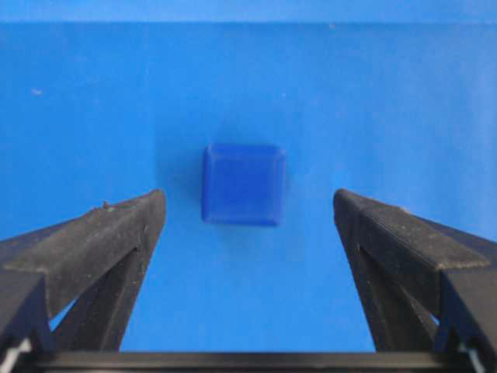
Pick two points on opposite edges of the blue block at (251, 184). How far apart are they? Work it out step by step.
True span ≈ 3.9 cm
Edge pixels: (203, 183), (283, 185)
Apparent span = sqrt((283 - 203)^2 + (185 - 183)^2) = 80 px
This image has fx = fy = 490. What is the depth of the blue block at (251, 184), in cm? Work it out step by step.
Distance from the camera = focal length * true span / apparent span = 490 * 3.9 / 80 = 23.9 cm
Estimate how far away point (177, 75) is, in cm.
27.4
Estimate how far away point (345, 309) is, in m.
0.286
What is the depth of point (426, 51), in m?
0.271
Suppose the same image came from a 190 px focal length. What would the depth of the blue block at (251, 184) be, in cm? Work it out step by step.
Distance from the camera = focal length * true span / apparent span = 190 * 3.9 / 80 = 9.3 cm
